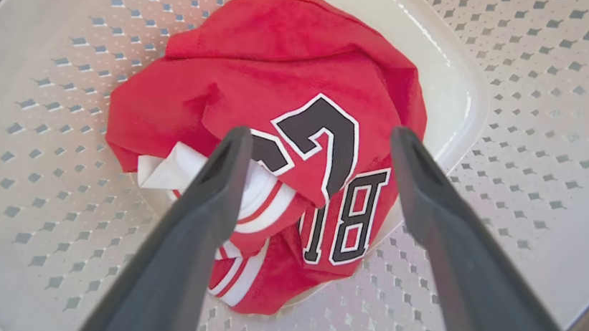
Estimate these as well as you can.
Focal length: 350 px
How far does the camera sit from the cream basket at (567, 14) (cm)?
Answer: 14.9
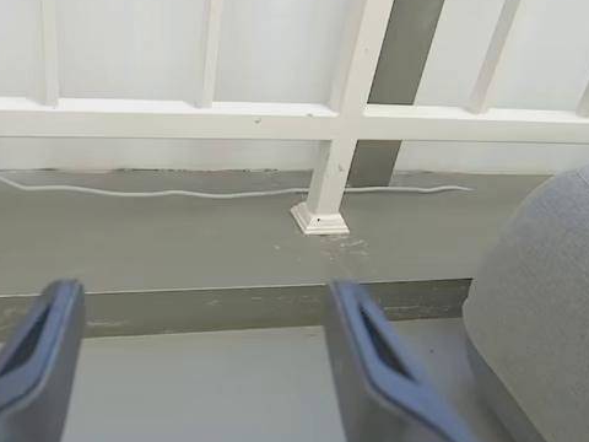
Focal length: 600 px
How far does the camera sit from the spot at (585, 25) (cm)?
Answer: 117.5
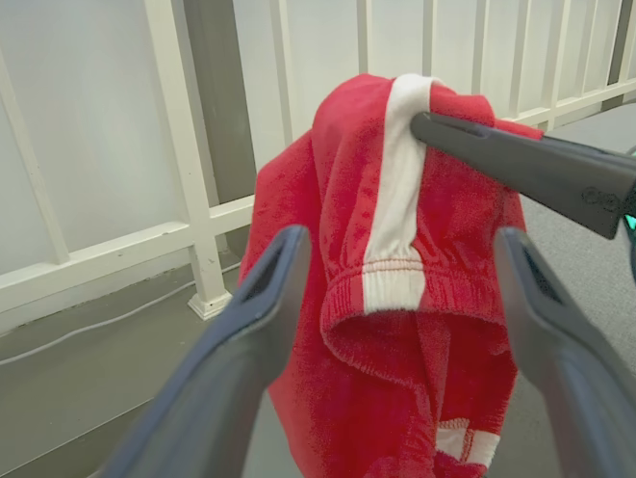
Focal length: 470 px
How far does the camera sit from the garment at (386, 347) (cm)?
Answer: 16.8
